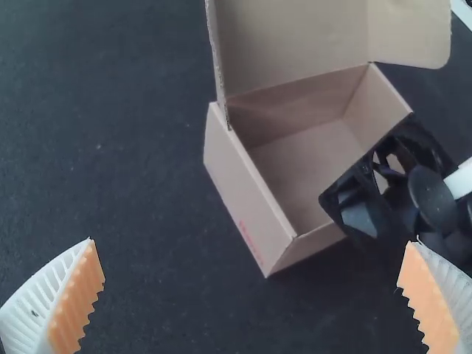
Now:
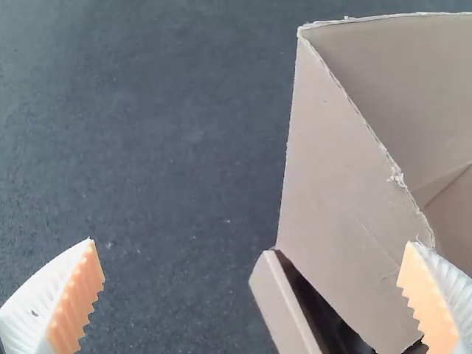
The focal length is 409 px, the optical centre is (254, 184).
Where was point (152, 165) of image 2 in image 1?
[130, 93]
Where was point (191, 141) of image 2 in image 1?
[159, 76]
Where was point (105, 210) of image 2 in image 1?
[96, 123]
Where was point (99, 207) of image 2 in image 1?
[91, 122]
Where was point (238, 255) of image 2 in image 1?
[197, 146]
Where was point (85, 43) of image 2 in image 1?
[75, 20]
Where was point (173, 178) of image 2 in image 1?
[147, 100]
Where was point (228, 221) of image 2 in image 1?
[188, 125]
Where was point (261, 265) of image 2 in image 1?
[212, 122]
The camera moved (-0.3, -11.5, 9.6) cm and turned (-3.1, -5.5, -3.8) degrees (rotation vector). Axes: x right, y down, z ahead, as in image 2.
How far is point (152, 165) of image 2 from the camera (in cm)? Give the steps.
In image 1: (130, 93)
Lens distortion: too large to triangulate
Estimated depth ≈ 32.7 cm
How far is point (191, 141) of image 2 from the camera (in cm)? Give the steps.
In image 1: (159, 76)
Lens distortion: too large to triangulate
Estimated depth ≈ 34.1 cm
